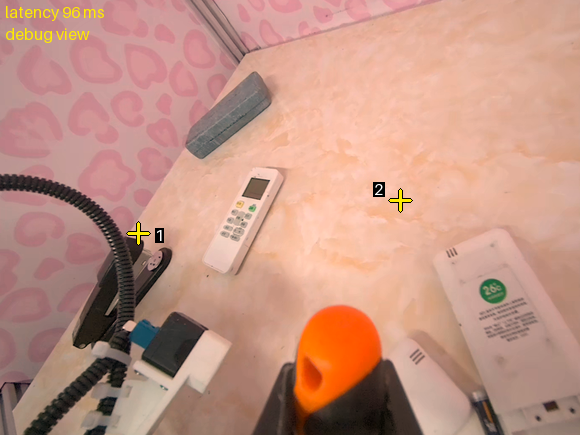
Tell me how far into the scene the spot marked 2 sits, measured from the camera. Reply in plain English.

It's 25 centimetres away.

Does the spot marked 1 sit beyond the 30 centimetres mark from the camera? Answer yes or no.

Yes

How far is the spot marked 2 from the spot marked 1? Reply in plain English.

Straight line: 46 centimetres.

